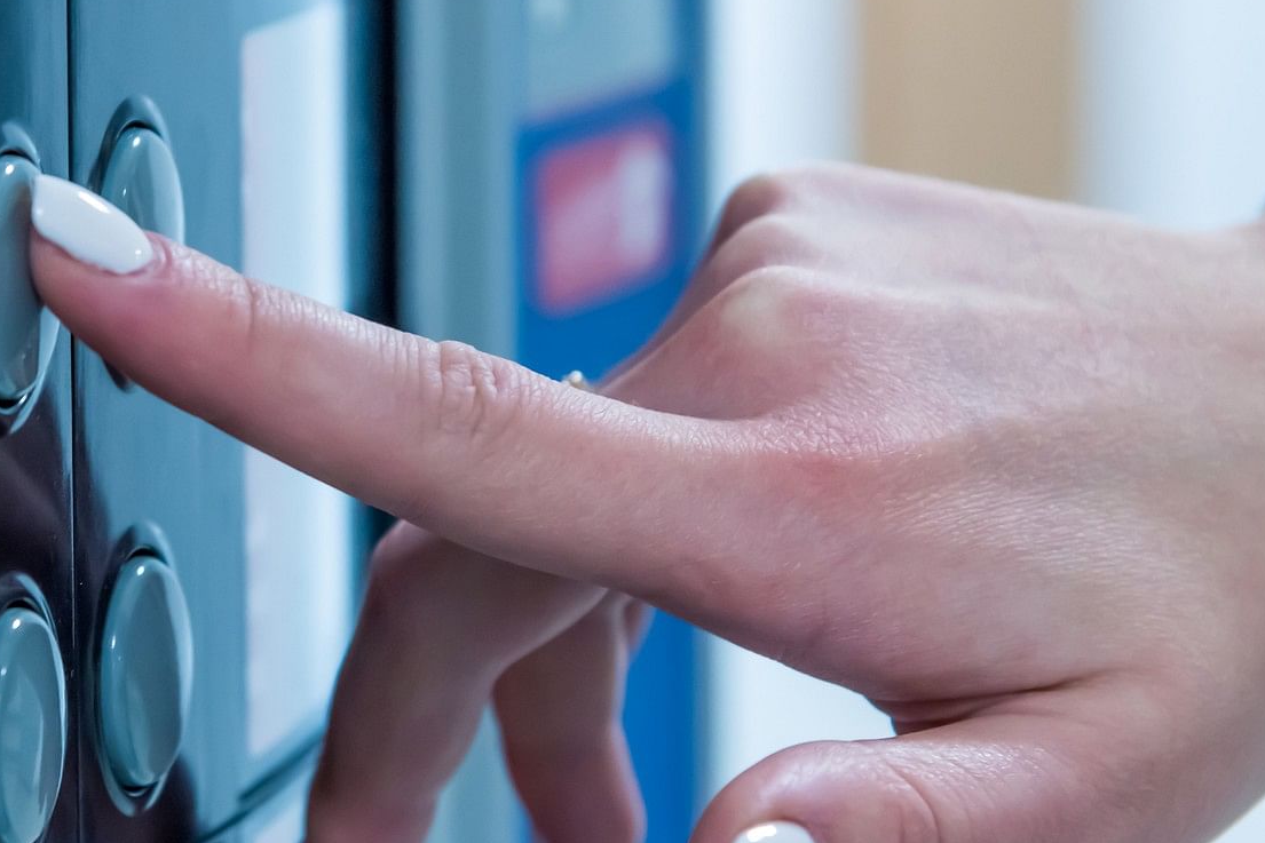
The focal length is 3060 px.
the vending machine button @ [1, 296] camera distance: 0.306 m
